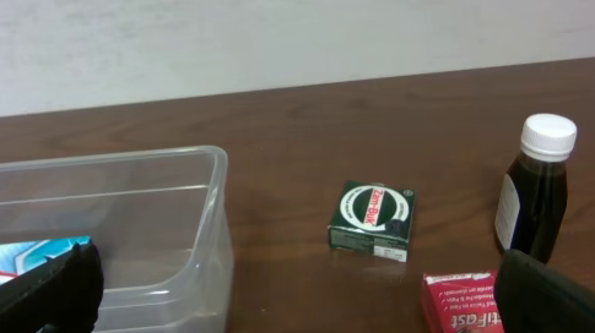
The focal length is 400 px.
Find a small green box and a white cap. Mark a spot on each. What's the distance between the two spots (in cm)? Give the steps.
Small green box: pixel (371, 222), depth: about 31.5 cm
White cap: pixel (548, 136), depth: about 24.7 cm
Gap across the image: about 12.1 cm
Depth gap = 31.5 - 24.7 = 6.8 cm
Straight-line distance = sqrt(gap across the image^2 + depth gap^2) = sqrt(12.1^2 + 6.8^2) = 13.9 cm
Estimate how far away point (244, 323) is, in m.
0.273
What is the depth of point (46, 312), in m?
0.075
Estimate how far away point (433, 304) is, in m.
0.239
